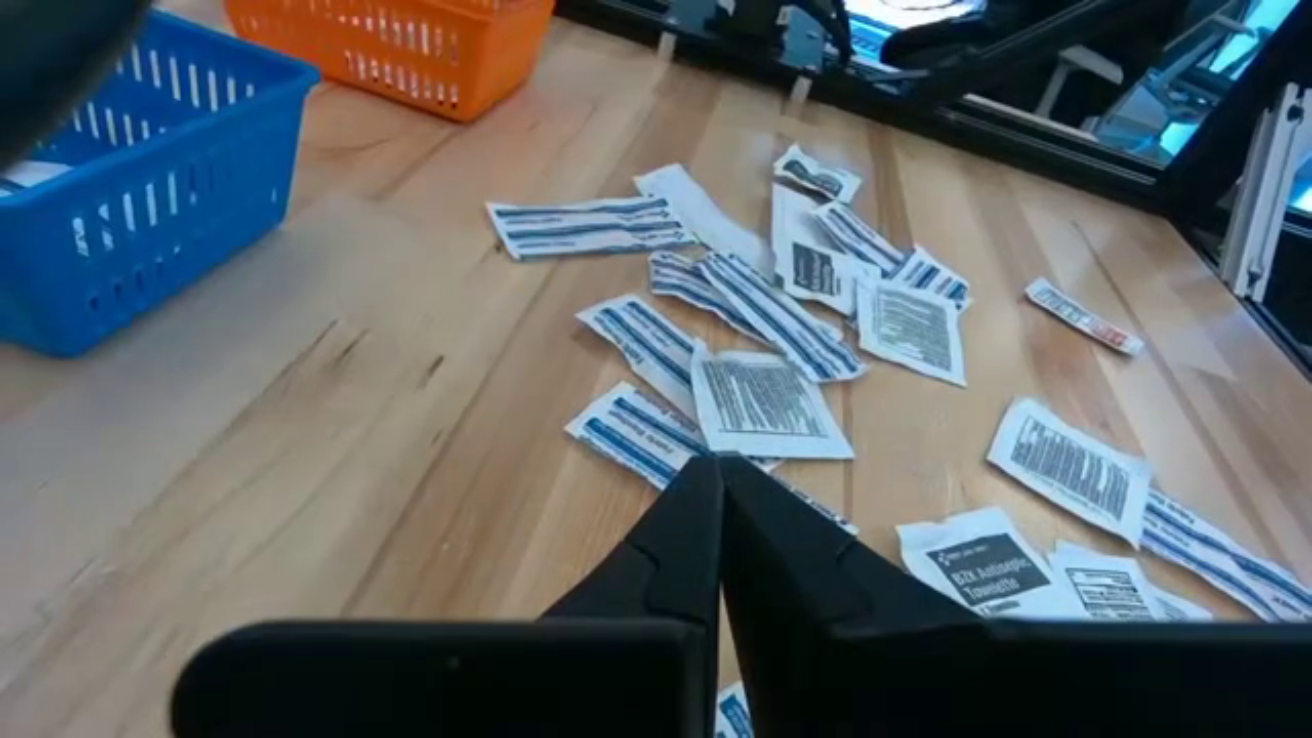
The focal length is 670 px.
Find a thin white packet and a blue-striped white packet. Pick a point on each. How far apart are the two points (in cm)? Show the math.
Thin white packet: pixel (827, 181), depth ≈ 38.8 cm
Blue-striped white packet: pixel (626, 224), depth ≈ 30.2 cm
Gap in the image plane ≈ 12.2 cm
Depth gap = 38.8 - 30.2 = 8.6 cm
Straight-line distance = √(gap in the image plane² + depth gap²) = √(12.2² + 8.6²) = 14.9 cm
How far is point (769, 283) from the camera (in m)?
0.293
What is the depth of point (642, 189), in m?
0.328
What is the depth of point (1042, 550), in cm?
21.3
